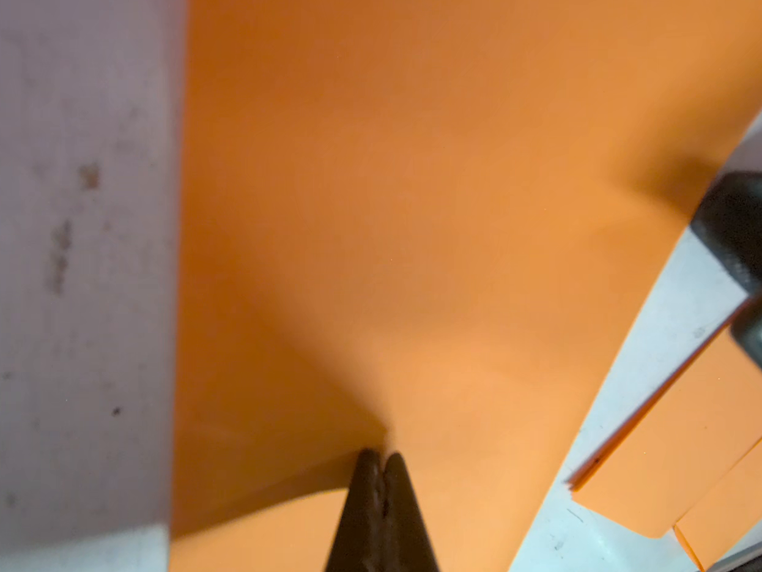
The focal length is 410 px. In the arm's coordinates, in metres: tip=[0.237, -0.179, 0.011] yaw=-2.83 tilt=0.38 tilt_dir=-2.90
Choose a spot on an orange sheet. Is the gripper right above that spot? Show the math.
Orange sheet: at (485, 70)
Where the gripper would land: (373, 471)
Gap right in the picture ≈ 0.017 m
Gap up in the picture ≈ 0.082 m
Picture right, in the arm's axes = (cos(yaw), sin(yaw)) = (cos(-2.83), sin(-2.83)) = (-0.952, -0.307)
Picture up, in the arm's axes = (-sin(yaw), cos(yaw)) = (0.307, -0.952)
Move = gap right × picture right + gap up × picture up = 0.017 × (-0.952, -0.307) + 0.082 × (0.307, -0.952) = (0.009, -0.083) m
New position = tip + move = (0.237, -0.179) + (0.009, -0.083) = (0.246, -0.262) m
Length of the move = √(0.009² + (-0.083)²) = 0.083 m
Lined up (within 0.02 m)? 0.083 ≥ 0.02, so no
